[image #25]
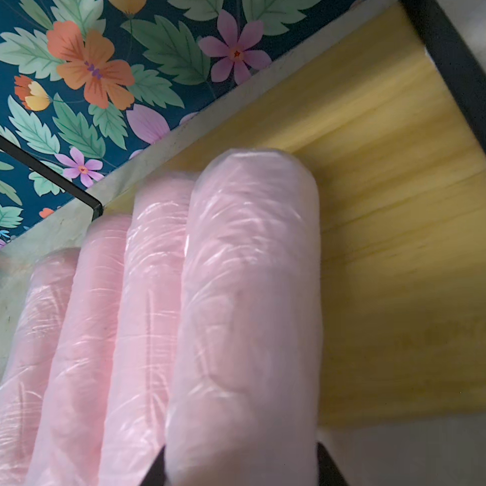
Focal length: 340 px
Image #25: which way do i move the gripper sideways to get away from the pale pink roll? Right.
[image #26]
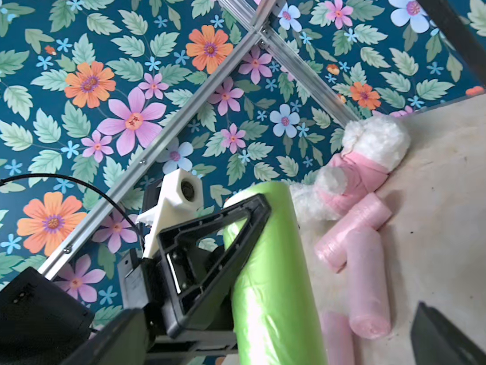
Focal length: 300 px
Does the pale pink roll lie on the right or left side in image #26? Right.
